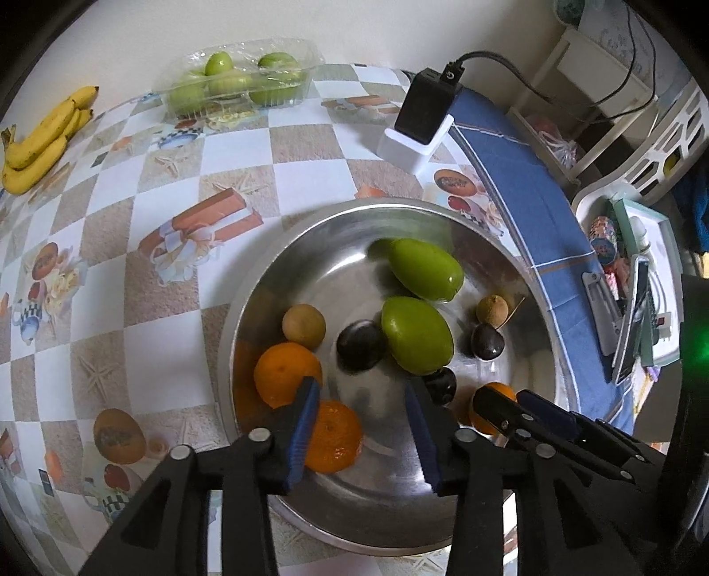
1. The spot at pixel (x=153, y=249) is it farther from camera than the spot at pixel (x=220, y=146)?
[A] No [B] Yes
[A] No
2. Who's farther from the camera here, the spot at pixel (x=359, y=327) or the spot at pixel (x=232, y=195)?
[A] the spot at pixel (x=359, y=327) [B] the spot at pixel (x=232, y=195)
[B] the spot at pixel (x=232, y=195)
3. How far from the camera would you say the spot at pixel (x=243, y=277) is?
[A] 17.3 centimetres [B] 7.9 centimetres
[A] 17.3 centimetres
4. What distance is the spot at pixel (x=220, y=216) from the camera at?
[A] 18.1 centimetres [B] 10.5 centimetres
[A] 18.1 centimetres
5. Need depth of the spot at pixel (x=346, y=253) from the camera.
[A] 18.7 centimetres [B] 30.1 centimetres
[A] 18.7 centimetres
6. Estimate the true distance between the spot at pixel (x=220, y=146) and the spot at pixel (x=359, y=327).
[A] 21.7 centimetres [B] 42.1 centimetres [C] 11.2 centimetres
[A] 21.7 centimetres
